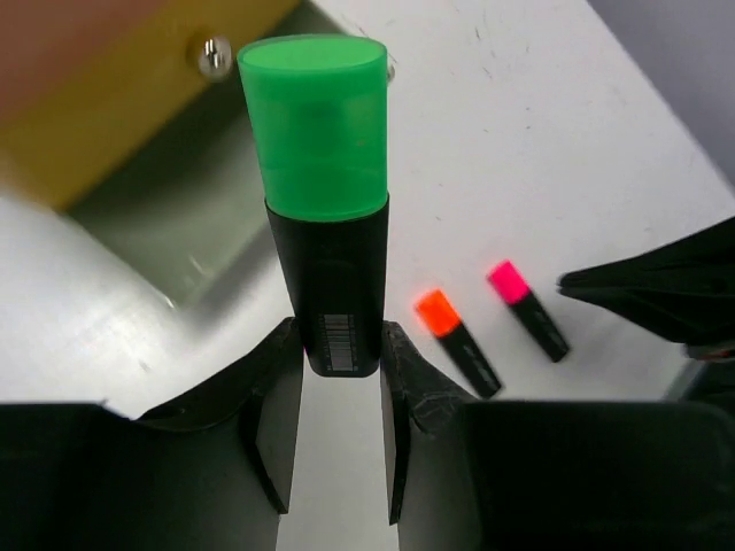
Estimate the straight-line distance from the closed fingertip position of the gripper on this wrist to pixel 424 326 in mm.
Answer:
249

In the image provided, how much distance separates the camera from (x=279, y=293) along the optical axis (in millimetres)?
356

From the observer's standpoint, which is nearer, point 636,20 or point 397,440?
point 397,440

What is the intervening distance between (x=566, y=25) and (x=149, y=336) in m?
0.539

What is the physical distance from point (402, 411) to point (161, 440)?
0.042m

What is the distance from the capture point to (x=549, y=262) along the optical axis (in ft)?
1.450

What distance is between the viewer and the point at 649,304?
267 mm

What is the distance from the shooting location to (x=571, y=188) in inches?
18.39

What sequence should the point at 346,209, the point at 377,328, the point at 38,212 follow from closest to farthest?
the point at 346,209 < the point at 377,328 < the point at 38,212

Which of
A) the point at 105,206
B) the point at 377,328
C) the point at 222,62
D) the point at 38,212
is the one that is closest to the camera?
the point at 377,328

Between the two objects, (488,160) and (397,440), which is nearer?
(397,440)

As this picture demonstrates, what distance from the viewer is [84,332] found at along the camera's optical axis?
12.19 inches

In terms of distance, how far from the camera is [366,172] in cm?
9.4

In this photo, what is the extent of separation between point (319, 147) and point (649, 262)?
242mm

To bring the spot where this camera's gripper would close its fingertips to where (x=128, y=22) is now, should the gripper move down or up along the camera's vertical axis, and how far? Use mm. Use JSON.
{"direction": "up", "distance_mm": 115}

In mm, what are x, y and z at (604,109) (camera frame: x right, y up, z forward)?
(276, 191, 501)

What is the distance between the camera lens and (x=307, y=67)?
3.12 inches

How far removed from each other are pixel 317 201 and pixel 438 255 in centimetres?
31.9

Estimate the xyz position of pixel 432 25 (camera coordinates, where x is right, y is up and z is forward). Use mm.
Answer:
(73, 253, 446)

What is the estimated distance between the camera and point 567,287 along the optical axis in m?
0.283

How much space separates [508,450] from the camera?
0.105 feet

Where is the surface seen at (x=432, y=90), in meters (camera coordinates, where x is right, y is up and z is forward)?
(0.071, 0.183, 0.433)

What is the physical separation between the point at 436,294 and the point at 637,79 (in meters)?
0.392

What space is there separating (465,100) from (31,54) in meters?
0.381

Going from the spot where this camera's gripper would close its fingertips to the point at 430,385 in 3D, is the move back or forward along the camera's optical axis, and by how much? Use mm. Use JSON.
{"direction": "back", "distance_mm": 59}

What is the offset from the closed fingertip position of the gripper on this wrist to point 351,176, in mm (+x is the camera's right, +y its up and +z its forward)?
(4, 38, -57)

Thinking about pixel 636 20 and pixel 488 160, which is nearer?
pixel 488 160
